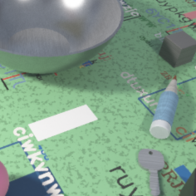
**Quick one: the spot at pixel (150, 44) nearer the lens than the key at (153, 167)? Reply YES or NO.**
NO

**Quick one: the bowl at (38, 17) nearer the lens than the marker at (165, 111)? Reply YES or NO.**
NO

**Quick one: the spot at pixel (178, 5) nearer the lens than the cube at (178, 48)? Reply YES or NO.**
NO

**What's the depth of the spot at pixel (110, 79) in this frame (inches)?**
Roughly 15 in

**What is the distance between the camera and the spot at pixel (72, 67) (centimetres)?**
Roughly 35 cm

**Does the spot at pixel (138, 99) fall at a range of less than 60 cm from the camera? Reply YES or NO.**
YES

